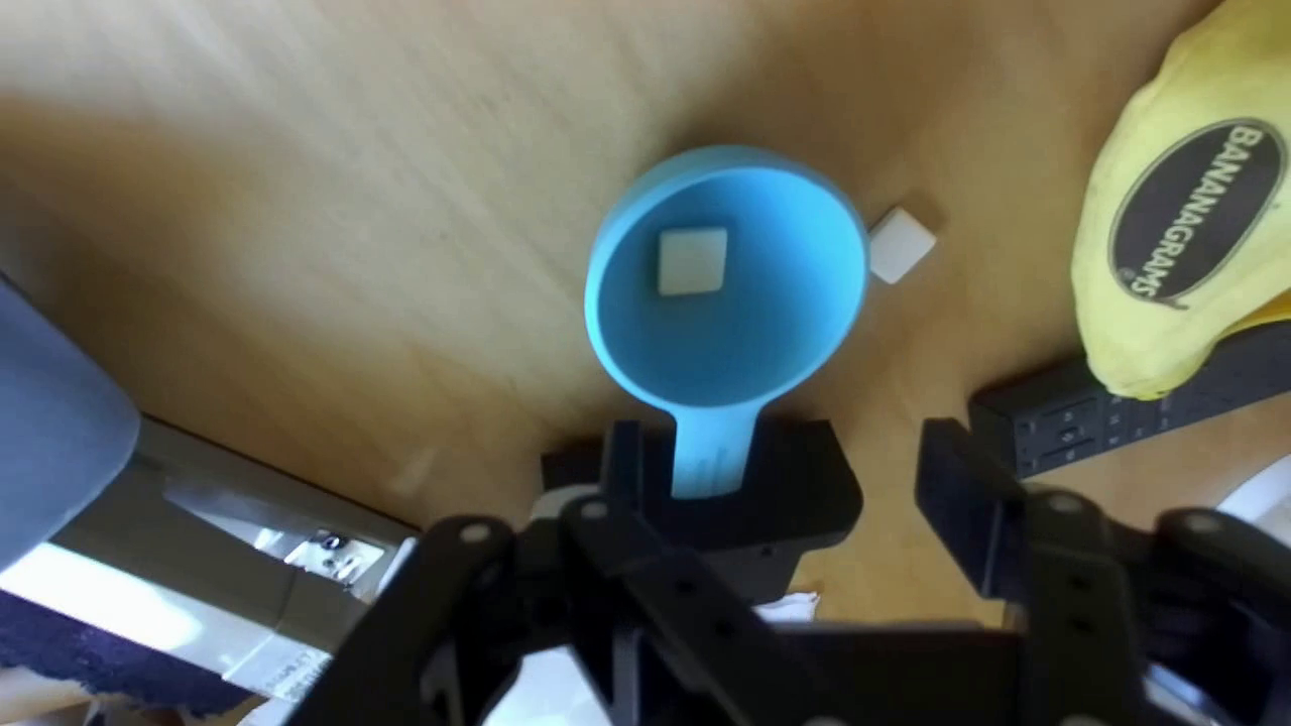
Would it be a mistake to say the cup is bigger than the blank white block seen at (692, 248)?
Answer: No.
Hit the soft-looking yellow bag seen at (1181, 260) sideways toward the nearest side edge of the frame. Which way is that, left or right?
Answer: Right.
